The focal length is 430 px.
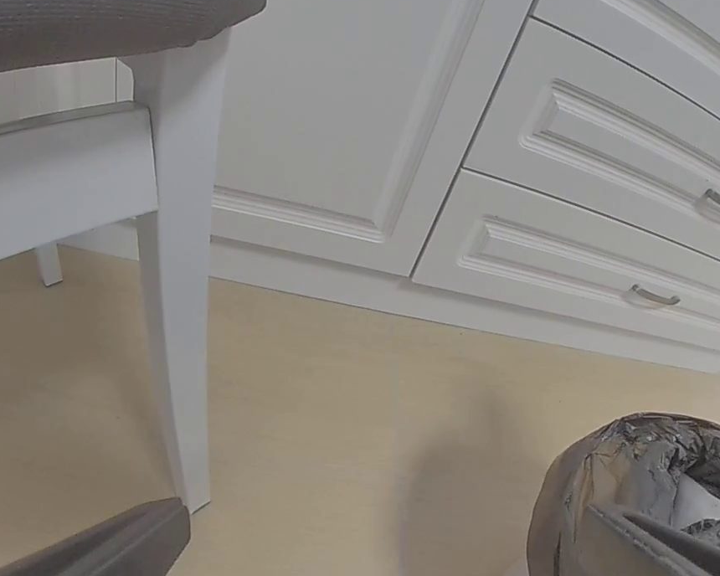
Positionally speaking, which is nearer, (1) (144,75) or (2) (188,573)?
(1) (144,75)

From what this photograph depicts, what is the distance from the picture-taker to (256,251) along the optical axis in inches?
22.89

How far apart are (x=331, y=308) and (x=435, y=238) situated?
19.0 centimetres

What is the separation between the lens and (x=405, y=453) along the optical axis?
0.50m

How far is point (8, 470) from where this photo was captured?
34.8 cm

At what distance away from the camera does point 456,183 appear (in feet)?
1.65

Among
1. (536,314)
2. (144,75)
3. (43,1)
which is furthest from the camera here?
(536,314)

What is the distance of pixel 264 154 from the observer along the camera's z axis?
18.98 inches

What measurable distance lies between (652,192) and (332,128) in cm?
42.0

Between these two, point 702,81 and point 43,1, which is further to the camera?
point 702,81

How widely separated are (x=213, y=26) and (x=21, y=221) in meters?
0.08

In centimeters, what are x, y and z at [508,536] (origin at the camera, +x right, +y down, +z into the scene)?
(17.0, 28.9, 44.2)

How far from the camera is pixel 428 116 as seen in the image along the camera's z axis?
0.45 m

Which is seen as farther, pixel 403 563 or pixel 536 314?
pixel 536 314

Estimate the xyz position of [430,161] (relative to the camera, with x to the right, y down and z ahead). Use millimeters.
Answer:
(81, -146, 484)

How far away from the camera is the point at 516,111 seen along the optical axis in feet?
1.44

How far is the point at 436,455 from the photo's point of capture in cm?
50.4

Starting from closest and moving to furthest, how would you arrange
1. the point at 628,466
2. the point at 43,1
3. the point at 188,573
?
the point at 43,1, the point at 628,466, the point at 188,573

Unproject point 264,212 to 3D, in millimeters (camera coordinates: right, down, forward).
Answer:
(-119, -95, 534)

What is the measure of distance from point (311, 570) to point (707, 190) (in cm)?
67.6

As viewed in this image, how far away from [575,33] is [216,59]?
40.5cm

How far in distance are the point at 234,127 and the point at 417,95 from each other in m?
0.20

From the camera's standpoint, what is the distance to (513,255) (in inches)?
22.56
